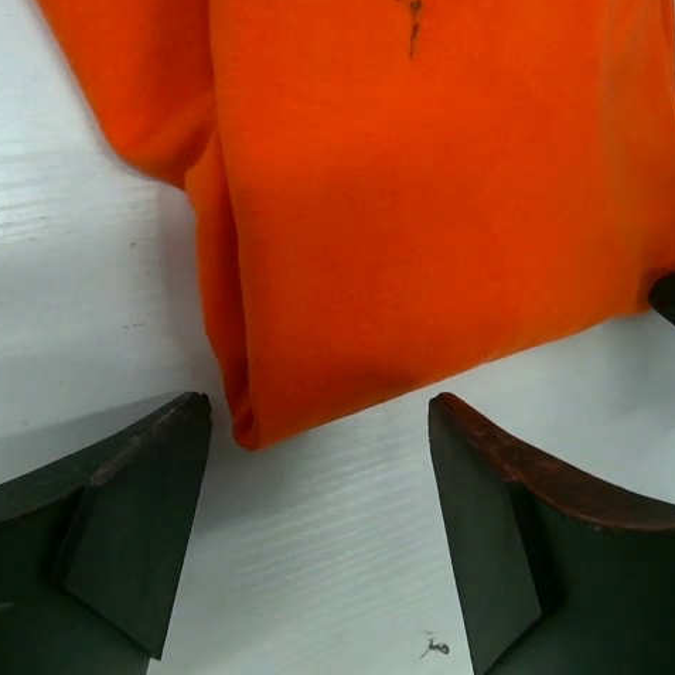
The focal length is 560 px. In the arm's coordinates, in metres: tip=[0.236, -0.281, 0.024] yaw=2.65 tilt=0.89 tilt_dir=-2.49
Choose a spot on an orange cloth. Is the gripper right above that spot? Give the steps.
Orange cloth: at (433, 183)
Where the gripper would land: (313, 403)
Offset right in the picture: about 0.028 m
Offset up in the picture: about 0.057 m
Picture right, in the arm's axes = (cos(yaw), sin(yaw)) = (cos(2.65), sin(2.65)) = (-0.882, 0.472)
Picture up, in the arm's axes = (-sin(yaw), cos(yaw)) = (-0.472, -0.882)
Move = offset right * picture right + offset up * picture up = 0.028 * (-0.882, 0.472) + 0.057 * (-0.472, -0.882) = (-0.052, -0.037) m
Target = tip + move = (0.236, -0.281) + (-0.052, -0.037) = (0.184, -0.318) m
Distance to move = sqrt((-0.052)^2 + (-0.037)^2) = 0.064 m
Lined up (within 0.02 m)? 0.064 >= 0.02, so no
